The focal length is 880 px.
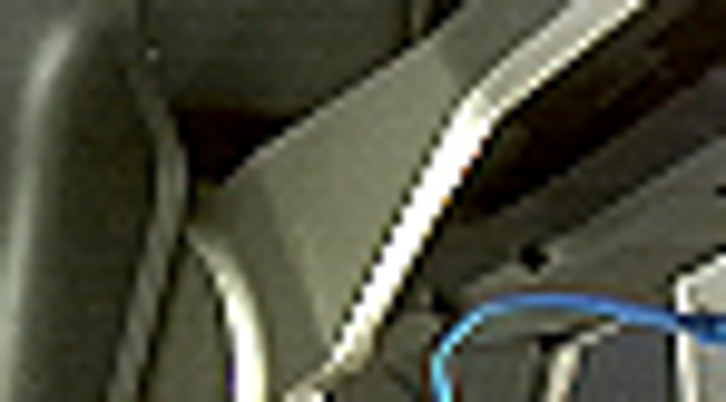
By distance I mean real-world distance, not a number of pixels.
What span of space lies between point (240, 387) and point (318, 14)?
0.194 m

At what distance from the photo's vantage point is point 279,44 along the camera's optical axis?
38.7cm

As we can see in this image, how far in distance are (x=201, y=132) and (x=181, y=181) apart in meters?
0.089

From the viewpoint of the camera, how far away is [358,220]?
25.8 cm

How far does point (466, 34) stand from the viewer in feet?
0.805

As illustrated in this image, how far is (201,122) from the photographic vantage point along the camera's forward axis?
365mm

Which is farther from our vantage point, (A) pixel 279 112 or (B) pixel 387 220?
(A) pixel 279 112

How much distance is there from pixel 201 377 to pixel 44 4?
0.133 m

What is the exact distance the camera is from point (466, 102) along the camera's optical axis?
0.795 ft

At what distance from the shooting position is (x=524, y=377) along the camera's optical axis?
0.363 meters

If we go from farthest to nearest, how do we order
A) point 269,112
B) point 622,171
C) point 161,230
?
point 269,112, point 161,230, point 622,171

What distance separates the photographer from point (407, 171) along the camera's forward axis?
0.250 metres

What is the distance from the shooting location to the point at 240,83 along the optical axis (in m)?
0.376

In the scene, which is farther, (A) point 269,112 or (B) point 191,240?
(A) point 269,112

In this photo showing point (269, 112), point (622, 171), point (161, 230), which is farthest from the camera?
point (269, 112)

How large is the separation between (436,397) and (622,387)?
1.331m

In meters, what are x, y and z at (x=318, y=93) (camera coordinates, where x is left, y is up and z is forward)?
(0.021, 0.050, 0.409)

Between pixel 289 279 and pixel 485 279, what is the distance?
60 millimetres

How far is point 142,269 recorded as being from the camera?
279mm

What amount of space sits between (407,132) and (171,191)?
0.079 m

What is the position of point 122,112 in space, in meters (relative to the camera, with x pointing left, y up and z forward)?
(0.078, 0.029, 0.279)

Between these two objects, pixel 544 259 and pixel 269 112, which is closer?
pixel 544 259

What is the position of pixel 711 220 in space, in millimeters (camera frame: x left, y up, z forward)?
(-105, -6, 290)
